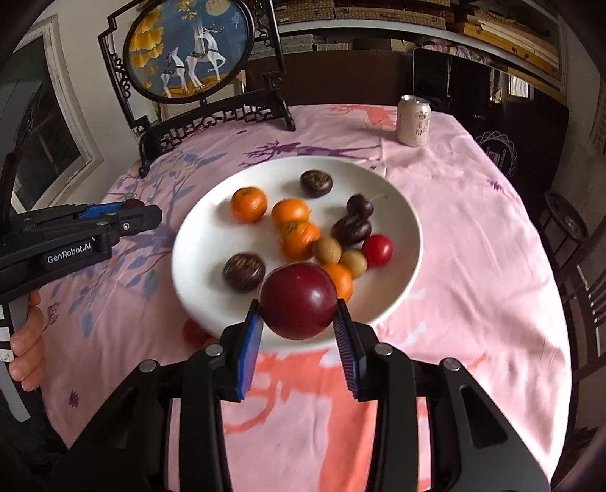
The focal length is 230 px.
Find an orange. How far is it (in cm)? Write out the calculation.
Position in the image: (249, 202)
Edges: (230, 205), (267, 205)
Apparent size = 267 - 230 = 37 px
Physical size ~ 4.3 cm
Distance from the camera = focal length * physical size / apparent size = 230 * 4.3 / 37 = 26.7 cm
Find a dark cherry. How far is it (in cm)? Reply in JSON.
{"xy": [360, 207], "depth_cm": 23.8}
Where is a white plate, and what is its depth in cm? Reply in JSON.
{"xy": [209, 236], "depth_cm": 26.1}
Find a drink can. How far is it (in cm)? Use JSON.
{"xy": [413, 110], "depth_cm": 31.9}
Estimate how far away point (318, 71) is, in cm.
88.6
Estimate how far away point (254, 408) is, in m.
0.150
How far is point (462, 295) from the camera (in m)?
0.179
